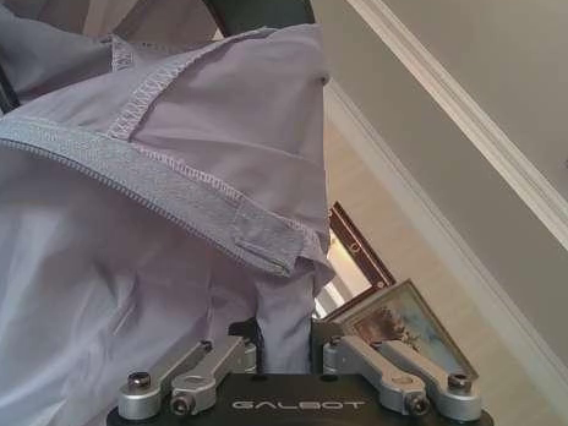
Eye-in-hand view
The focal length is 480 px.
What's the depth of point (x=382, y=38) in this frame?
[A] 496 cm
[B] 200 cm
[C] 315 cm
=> C
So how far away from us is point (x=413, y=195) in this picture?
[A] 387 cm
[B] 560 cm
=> A
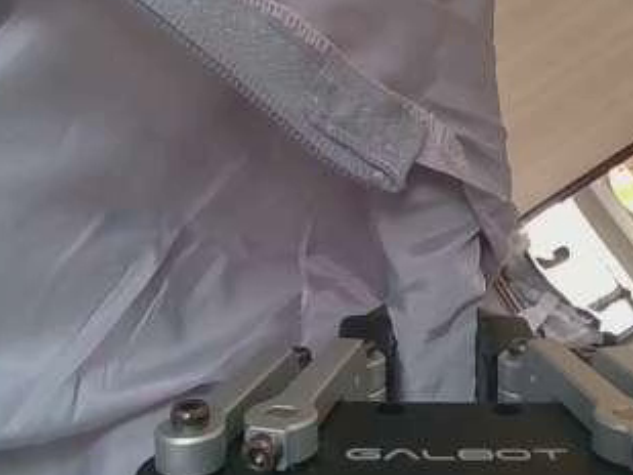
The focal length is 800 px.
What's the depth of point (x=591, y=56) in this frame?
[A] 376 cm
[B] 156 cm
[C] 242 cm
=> A
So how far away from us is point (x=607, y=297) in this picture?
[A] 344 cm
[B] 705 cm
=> A
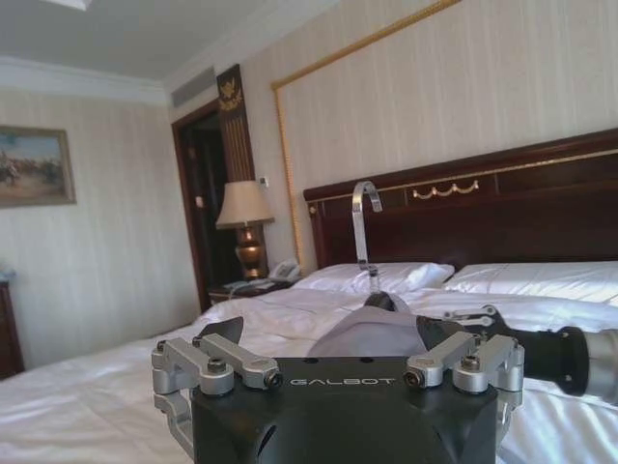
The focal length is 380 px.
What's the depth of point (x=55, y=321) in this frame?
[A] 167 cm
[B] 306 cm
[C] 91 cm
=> B
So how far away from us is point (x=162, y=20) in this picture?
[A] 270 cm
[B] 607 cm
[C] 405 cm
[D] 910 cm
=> A
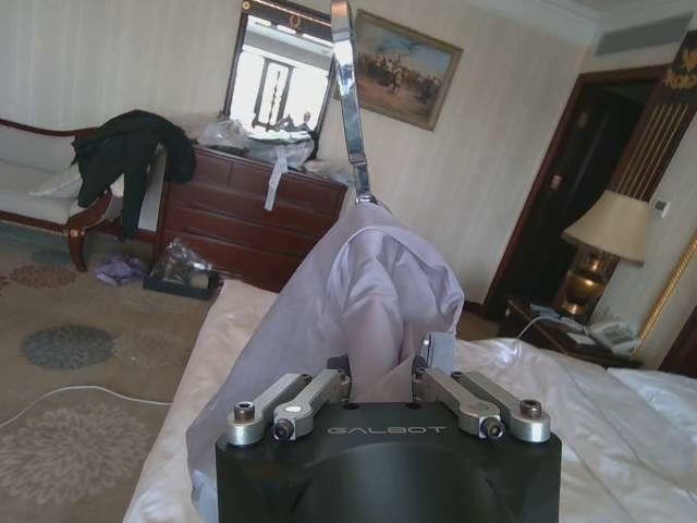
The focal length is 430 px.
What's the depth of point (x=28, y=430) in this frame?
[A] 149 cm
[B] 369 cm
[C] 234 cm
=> A
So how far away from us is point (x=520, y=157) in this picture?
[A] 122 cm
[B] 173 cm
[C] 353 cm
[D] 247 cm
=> C
